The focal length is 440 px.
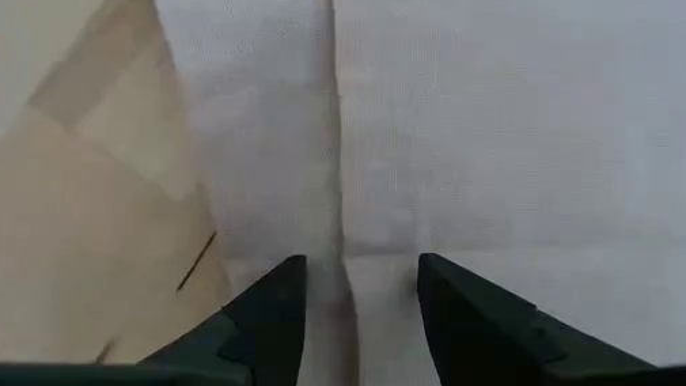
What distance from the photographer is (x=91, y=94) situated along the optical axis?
4.06 inches

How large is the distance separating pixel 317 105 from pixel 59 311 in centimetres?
7.9

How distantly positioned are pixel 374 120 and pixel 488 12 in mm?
45

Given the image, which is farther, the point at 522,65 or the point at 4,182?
the point at 522,65

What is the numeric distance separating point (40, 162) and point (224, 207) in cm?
4.4

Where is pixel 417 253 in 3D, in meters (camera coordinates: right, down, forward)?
(0.019, 0.016, 0.115)

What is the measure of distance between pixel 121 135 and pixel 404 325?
0.278 ft

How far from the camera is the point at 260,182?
0.357ft

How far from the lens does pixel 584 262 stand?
0.405ft

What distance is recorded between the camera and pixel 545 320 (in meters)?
0.07

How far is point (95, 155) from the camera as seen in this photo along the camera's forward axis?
0.10 meters

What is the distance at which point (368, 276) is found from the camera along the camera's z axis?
4.43 inches

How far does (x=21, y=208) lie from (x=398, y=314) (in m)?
0.10

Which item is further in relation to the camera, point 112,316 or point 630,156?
point 630,156

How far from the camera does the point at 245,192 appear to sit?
10.8 cm

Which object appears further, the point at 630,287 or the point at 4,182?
the point at 630,287

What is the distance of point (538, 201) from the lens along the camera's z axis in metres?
0.12

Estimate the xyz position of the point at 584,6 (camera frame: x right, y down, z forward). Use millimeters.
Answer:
(69, -53, 128)

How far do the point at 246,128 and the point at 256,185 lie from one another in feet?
0.05

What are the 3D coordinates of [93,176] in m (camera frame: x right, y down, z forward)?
(-0.060, -0.004, 0.102)

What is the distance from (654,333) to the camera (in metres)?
0.13
